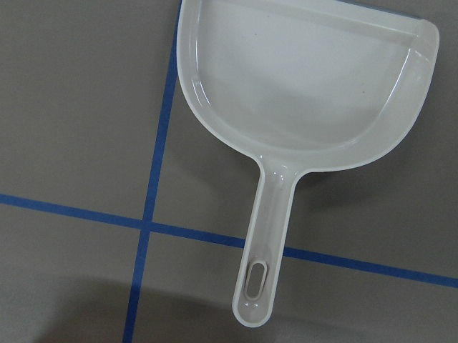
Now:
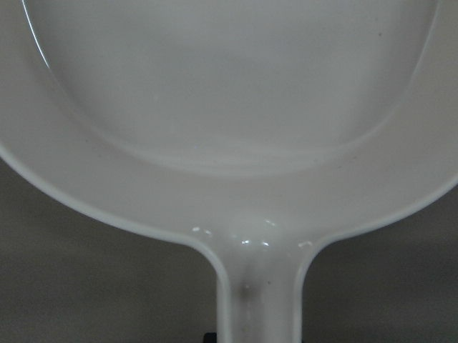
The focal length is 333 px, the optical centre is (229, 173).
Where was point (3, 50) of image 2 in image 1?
out of view
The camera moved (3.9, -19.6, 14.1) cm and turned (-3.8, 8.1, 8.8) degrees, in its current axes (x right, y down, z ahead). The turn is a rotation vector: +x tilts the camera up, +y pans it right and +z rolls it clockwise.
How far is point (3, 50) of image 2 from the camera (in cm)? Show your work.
Match in image 1: out of view, so can't triangulate
Depth: about 12.9 cm
